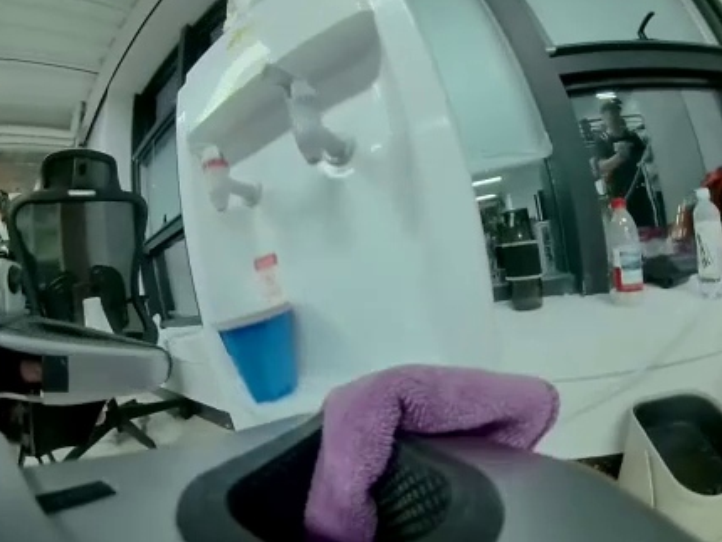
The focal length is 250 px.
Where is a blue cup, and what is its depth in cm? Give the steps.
Pixel: (259, 343)
Opposite edges: (235, 366), (294, 347)
Span in pixels = √((294 − 235)² + (366 − 347)²) = 62 px
True span ≈ 5.3 cm
Depth = focal length × true span ÷ span in pixels = 250 × 5.3 ÷ 62 = 21.4 cm
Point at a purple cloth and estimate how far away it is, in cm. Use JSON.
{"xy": [509, 410], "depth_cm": 6.8}
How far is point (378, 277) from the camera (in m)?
0.196
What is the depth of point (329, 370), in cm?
23.0
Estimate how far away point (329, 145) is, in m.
0.185
